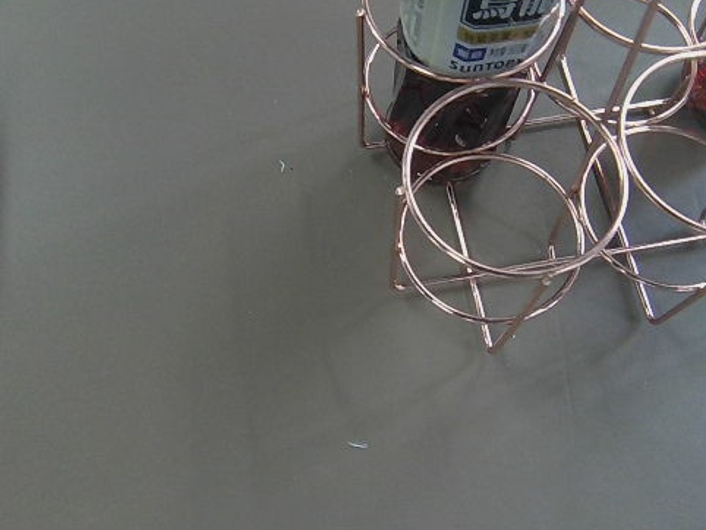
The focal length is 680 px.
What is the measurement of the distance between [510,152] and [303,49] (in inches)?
5.58

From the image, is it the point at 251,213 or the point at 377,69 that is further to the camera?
the point at 377,69

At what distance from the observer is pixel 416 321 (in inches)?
14.16

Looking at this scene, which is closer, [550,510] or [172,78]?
[550,510]

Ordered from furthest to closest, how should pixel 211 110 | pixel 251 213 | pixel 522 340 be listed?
pixel 211 110 > pixel 251 213 > pixel 522 340

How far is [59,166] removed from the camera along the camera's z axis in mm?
397

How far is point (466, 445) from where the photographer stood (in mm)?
335

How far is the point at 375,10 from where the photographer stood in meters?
0.434

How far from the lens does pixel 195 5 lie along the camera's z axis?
0.438m

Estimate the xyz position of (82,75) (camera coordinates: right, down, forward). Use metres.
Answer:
(-0.162, -0.114, 0.420)

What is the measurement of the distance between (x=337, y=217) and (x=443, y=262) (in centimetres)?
6.4

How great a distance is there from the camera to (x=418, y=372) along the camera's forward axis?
1.147 feet

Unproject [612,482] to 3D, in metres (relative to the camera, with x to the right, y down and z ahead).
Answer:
(0.128, 0.107, 0.327)

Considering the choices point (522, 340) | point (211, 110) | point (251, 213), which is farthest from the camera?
point (211, 110)

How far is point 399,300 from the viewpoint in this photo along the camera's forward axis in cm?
36.4

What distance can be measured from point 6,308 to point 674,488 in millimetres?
354

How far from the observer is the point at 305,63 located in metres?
0.421

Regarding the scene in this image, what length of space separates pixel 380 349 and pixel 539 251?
10.4 cm

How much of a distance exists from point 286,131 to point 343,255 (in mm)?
86

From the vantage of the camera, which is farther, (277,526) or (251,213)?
(251,213)

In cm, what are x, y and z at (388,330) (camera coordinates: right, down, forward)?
(1.9, 3.4, 35.8)

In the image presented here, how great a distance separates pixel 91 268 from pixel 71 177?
5.8cm

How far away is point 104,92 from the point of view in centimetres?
41.5
